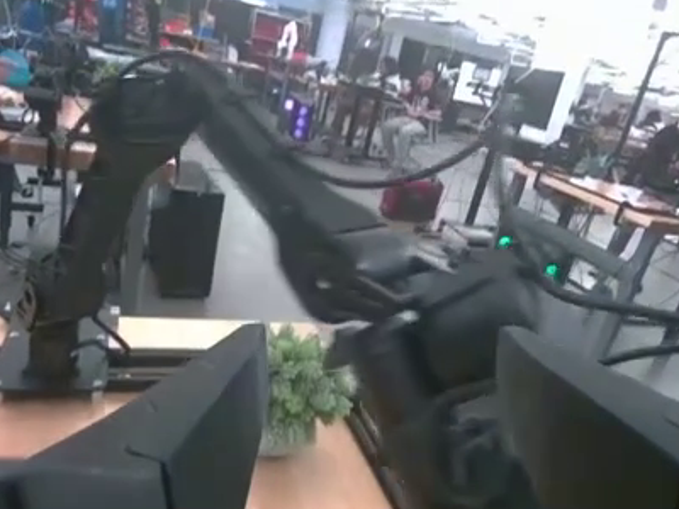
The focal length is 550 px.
- Give me the range from the camera to the spot at pixel (667, 106). [metres] Round it.
- Maybe 3.8 meters.
- I want to know how far the spot at pixel (549, 109) is from the camera. [metres] Round it.
- 4.1 meters or so.
- Estimate the distance from the camera to the spot at pixel (662, 7). [metres] Round it.
- The depth is 4.3 meters.
- Which is closer to the camera if you compare the spot at pixel (598, 133) and the spot at pixel (299, 177)?
- Pretty sure it's the spot at pixel (299, 177).
- Does the spot at pixel (411, 231) or the spot at pixel (601, 80) sit farther from the camera?
- Looks like the spot at pixel (411, 231).
- how far is it the spot at pixel (299, 177) to the spot at pixel (549, 109)
[metres] Round it.
- Somewhere around 4.1 meters.
- Distance from the spot at pixel (667, 106) to the spot at pixel (411, 231)? [metres] Round it.
- About 2.2 meters apart.
